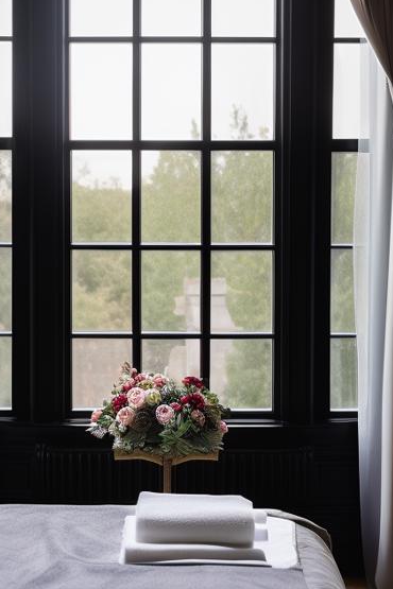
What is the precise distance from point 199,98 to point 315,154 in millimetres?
658

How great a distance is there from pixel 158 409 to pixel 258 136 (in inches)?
61.7

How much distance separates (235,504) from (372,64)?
2.28 meters

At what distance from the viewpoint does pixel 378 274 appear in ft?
12.2

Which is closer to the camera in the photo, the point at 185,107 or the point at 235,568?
the point at 235,568

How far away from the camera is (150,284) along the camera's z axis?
398 cm

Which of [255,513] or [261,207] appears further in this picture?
[261,207]

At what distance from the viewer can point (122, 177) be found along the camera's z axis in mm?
3964

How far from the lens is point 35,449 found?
12.5 ft

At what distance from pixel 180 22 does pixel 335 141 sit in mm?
979

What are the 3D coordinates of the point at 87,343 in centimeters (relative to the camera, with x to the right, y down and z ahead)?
(-55, 25, 397)

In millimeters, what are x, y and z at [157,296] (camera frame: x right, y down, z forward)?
(-197, 11, 3985)

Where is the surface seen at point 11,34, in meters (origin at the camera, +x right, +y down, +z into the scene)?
(-0.91, -1.28, 3.87)

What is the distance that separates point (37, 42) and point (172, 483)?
2191 mm

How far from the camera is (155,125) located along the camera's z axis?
3961 millimetres

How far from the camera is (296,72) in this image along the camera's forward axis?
3.84 m

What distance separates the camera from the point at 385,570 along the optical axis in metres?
3.57

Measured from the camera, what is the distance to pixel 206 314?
13.0 feet

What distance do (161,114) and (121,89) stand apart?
239mm

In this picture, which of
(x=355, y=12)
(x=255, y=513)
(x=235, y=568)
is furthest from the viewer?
(x=355, y=12)

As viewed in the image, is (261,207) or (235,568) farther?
(261,207)

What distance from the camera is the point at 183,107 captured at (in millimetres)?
3969

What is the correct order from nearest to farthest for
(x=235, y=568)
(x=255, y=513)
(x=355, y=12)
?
(x=235, y=568) → (x=255, y=513) → (x=355, y=12)
